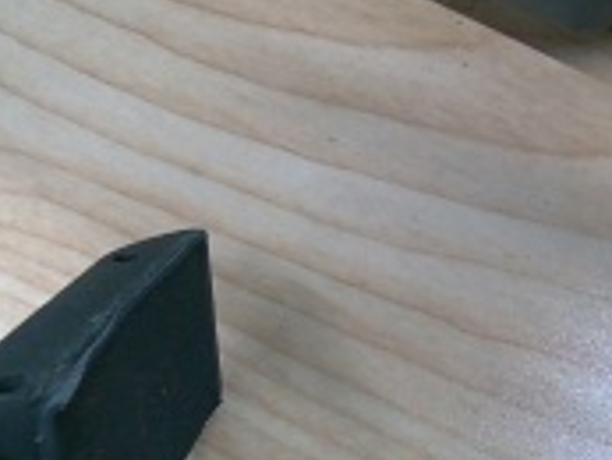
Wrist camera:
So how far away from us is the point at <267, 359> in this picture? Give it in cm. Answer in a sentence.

It's about 6.9 cm away.

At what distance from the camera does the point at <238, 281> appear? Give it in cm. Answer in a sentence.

It's about 7.5 cm away.

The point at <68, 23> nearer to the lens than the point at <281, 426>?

no

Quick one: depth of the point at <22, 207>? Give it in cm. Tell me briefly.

Roughly 8.4 cm.

